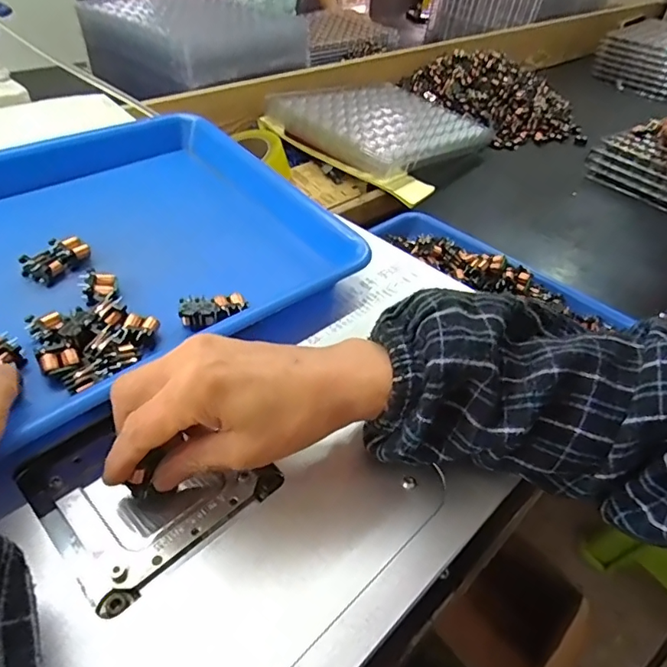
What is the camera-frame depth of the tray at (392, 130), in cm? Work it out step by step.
Opposite edges: (266, 99), (492, 135)
Physical span parallel to the image plane ≈ 38.3 cm
Span in the image = √((492 − 266)² + (135 − 99)²) = 229 px
Focal length ≈ 510 px
Depth = focal length × physical span ÷ span in the image = 510 × 38.3 ÷ 229 = 85.3 cm
